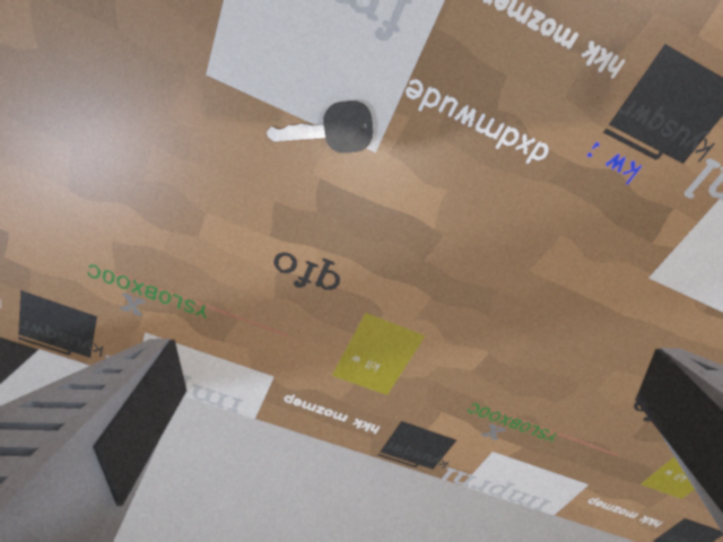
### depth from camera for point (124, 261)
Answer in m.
roughly 0.285 m

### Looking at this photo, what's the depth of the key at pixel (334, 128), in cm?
roughly 23.6 cm

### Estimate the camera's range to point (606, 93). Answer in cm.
roughly 22.7 cm

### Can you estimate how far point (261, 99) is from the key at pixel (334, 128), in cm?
roughly 4.4 cm

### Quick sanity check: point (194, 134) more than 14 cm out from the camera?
yep

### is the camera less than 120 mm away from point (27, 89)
nope

